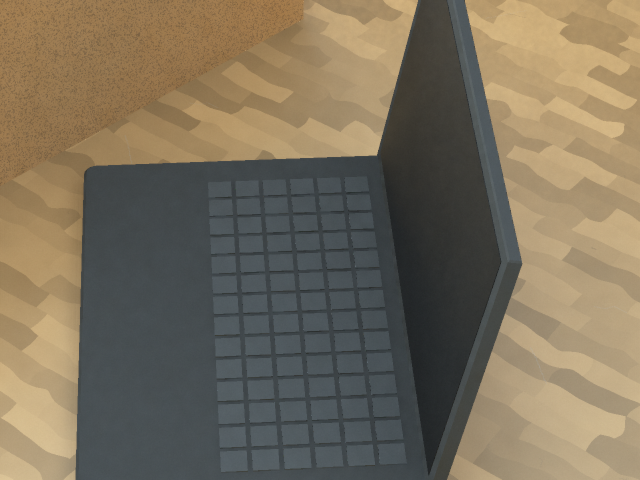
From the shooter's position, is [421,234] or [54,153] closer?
[421,234]

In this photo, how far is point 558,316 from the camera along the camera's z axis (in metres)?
1.253

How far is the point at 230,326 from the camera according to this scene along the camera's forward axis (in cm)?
122.4

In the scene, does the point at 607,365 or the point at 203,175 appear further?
the point at 203,175

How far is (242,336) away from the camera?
121.9 cm

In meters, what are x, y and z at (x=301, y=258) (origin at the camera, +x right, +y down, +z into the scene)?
(-0.012, 0.012, 1.272)

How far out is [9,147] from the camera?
52.26 inches

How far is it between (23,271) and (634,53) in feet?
1.656

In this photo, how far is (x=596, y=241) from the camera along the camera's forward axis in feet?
4.288

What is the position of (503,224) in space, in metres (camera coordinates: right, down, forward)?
(0.098, -0.008, 1.020)

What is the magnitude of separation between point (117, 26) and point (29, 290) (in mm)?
206

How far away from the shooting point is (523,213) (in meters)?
1.327

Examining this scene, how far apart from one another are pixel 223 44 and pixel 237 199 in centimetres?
17.2

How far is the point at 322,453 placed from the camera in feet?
3.760

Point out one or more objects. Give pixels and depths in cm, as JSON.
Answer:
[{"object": "laptop", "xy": [302, 295], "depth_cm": 124.6}]

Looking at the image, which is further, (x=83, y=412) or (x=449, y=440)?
(x=83, y=412)

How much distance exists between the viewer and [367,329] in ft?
4.018

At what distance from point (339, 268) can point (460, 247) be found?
0.596 feet
